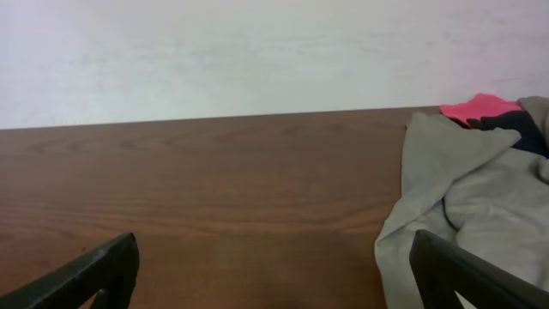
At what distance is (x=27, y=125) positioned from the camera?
66.6cm

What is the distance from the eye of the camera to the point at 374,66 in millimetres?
542

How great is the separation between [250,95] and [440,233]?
0.425 metres

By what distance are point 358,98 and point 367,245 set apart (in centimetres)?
36.0

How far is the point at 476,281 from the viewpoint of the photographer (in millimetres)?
66

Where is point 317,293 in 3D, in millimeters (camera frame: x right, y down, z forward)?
(42, 129, 256)

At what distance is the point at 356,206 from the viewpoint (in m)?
0.348

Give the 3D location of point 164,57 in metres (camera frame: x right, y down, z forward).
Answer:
(-0.218, -0.195, 0.561)

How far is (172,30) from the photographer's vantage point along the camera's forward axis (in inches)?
21.04

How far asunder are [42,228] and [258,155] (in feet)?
1.017

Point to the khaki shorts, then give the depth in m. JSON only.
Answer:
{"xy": [497, 206], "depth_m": 0.299}

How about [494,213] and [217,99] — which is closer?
[494,213]

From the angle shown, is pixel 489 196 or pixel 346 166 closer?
pixel 489 196

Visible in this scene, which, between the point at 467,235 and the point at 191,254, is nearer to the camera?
the point at 467,235

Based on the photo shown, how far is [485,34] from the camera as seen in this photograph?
502mm

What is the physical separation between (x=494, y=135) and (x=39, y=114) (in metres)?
0.901

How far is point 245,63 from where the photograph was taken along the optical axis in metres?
0.556

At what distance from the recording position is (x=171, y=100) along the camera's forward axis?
608 millimetres
